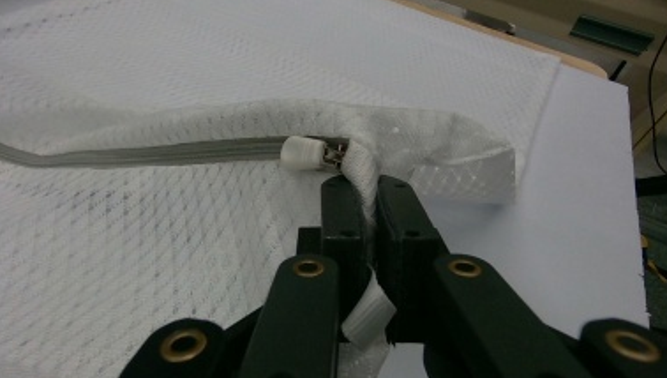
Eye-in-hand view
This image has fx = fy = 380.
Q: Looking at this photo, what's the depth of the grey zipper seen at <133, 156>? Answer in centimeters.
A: 17.5
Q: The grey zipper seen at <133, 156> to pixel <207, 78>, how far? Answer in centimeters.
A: 11.7
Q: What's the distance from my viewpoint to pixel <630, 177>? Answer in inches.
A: 10.2
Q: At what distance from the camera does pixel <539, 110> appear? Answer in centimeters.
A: 30.2
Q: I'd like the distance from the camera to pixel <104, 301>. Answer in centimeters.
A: 15.1
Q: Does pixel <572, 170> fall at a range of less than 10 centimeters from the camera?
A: no
